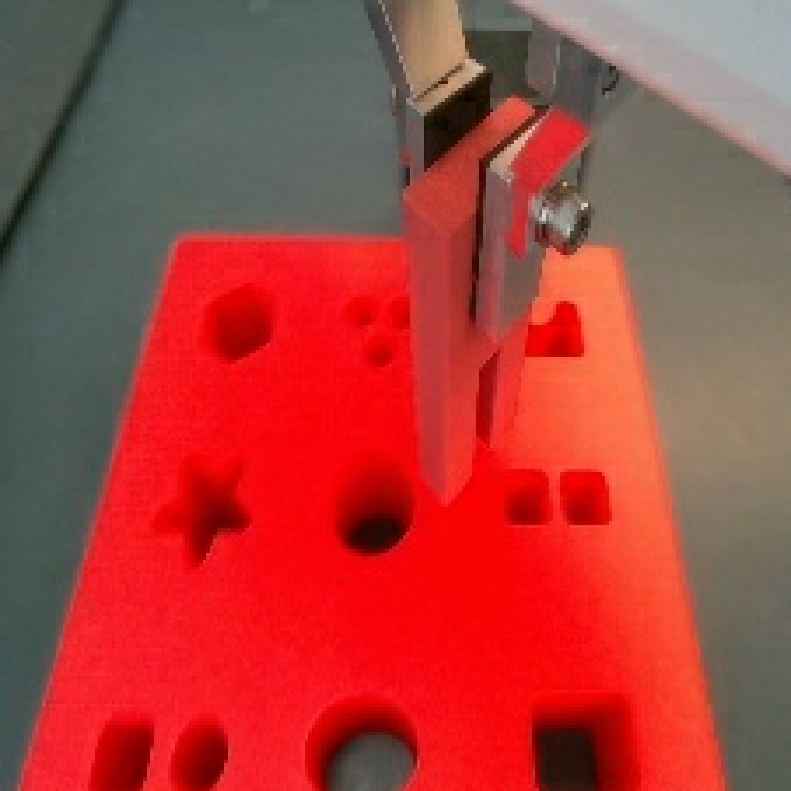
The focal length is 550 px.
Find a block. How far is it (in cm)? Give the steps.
Pixel: (271, 586)
Opposite edges: (92, 533), (673, 533)
Span in pixels = 673 - 92 = 581 px
Real span ≈ 22.7 cm
Distance = focal length × real span / span in pixels = 550 × 22.7 / 581 = 21.5 cm
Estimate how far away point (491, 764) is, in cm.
18.1
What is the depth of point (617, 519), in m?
0.22
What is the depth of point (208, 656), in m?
0.19
